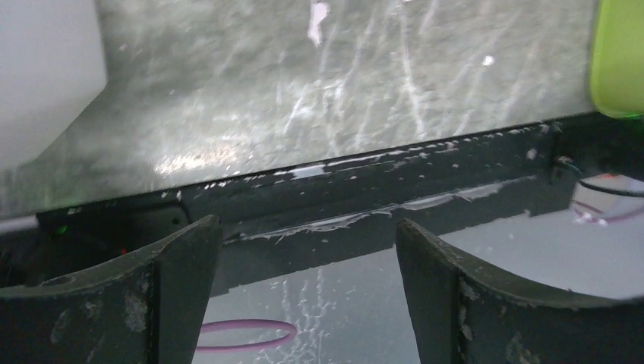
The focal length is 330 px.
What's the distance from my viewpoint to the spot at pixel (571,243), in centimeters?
Around 46.1 centimeters.
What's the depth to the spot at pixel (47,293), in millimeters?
I'd estimate 61 millimeters.
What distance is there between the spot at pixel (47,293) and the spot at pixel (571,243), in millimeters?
Roughly 575 millimeters.
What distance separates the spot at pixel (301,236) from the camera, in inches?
13.4 inches.
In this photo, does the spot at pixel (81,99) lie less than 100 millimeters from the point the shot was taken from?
no
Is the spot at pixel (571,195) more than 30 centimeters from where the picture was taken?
yes
